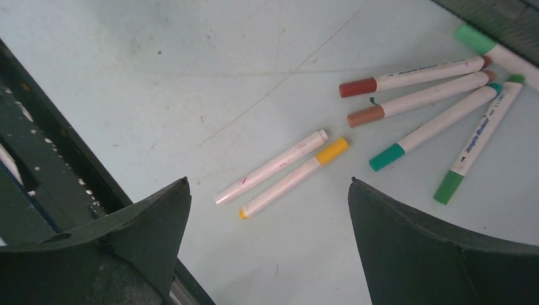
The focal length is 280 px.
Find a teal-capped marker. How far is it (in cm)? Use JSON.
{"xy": [485, 93], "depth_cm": 22.6}
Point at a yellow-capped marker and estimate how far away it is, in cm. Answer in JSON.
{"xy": [339, 146], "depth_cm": 24.4}
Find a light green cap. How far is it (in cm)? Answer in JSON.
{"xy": [466, 34], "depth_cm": 22.3}
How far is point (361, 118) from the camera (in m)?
0.240
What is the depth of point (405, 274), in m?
0.087
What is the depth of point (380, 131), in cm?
24.8
